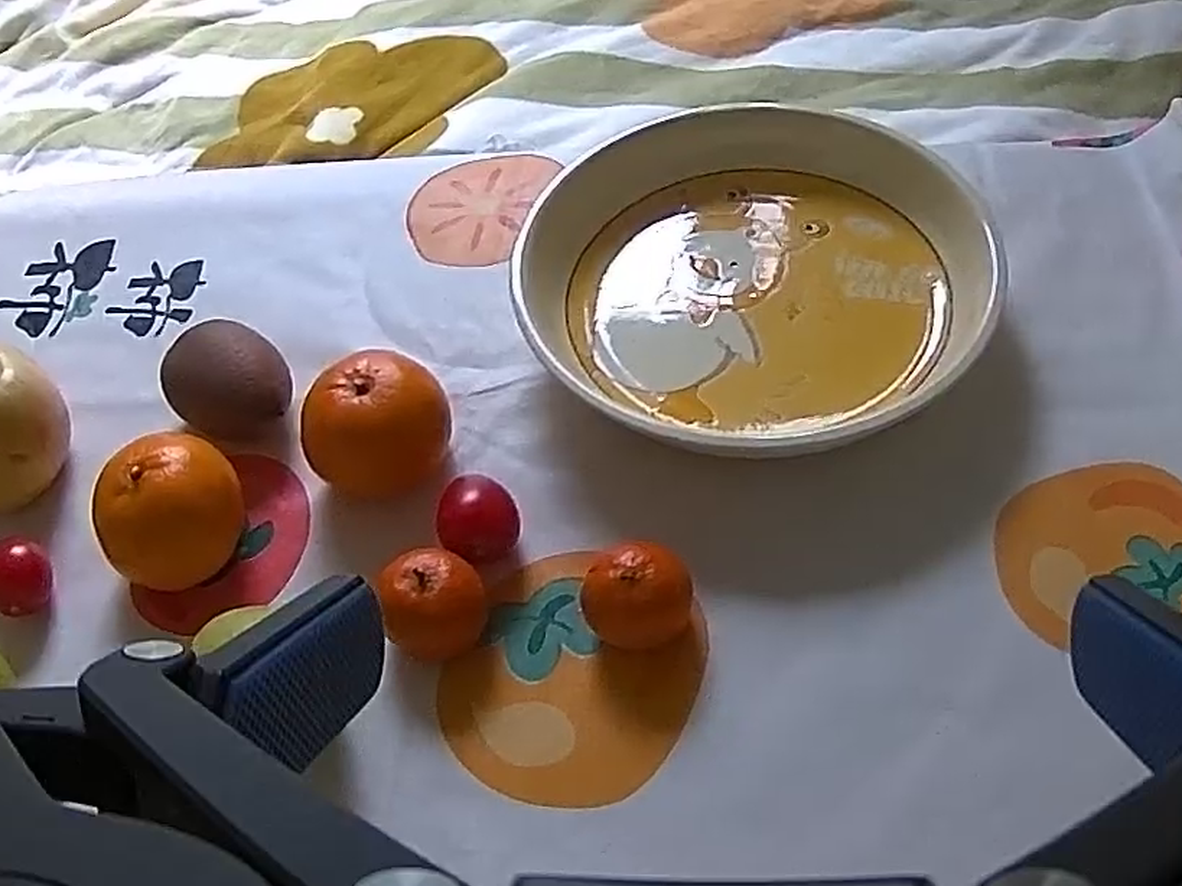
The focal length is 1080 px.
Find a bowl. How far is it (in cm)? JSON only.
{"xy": [741, 280], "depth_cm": 46.9}
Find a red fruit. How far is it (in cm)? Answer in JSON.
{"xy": [475, 521], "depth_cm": 37.2}
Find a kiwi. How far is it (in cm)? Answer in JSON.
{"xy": [227, 377], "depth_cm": 41.1}
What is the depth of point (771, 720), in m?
0.34
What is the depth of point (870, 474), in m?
0.41
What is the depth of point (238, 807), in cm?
6.6
